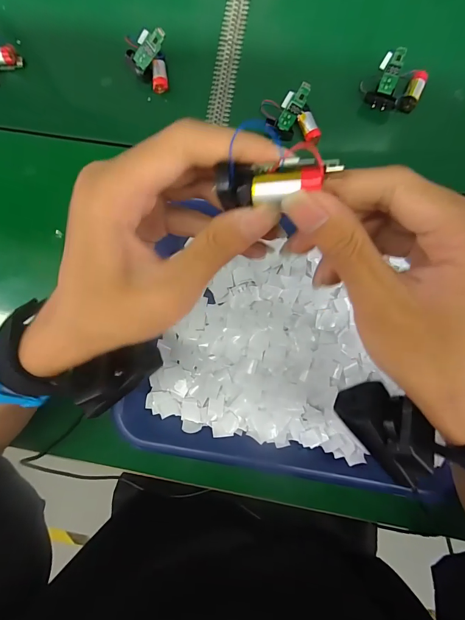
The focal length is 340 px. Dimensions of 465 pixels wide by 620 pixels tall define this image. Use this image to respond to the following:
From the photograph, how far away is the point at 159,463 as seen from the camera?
35.1 centimetres

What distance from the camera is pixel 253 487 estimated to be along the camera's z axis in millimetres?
354

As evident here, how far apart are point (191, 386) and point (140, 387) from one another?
0.052 m

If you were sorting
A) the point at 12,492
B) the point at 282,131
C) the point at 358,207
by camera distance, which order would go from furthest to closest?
1. the point at 282,131
2. the point at 12,492
3. the point at 358,207

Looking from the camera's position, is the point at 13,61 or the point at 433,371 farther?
the point at 13,61

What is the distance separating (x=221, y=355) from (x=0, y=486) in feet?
0.706

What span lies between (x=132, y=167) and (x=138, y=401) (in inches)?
10.39

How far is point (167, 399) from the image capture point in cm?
34.6

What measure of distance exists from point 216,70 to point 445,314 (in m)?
0.376

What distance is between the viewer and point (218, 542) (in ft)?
1.105

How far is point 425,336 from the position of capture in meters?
0.140

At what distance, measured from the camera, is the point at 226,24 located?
379mm

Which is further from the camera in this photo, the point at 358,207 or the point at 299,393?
the point at 299,393

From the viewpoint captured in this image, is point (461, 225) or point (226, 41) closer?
point (461, 225)

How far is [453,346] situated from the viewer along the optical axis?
0.456ft

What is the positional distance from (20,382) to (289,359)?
23.0 centimetres

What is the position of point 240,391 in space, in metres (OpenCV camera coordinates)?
(0.008, 0.082, 0.340)

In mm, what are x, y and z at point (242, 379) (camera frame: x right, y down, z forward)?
(10, 70, 341)

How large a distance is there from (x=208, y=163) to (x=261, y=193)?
0.025 metres

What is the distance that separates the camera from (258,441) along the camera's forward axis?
330 mm

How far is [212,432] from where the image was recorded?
0.332 meters

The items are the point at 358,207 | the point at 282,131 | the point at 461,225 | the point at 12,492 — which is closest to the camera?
the point at 461,225

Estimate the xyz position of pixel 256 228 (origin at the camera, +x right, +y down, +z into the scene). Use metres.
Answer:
(0.011, -0.036, 0.151)
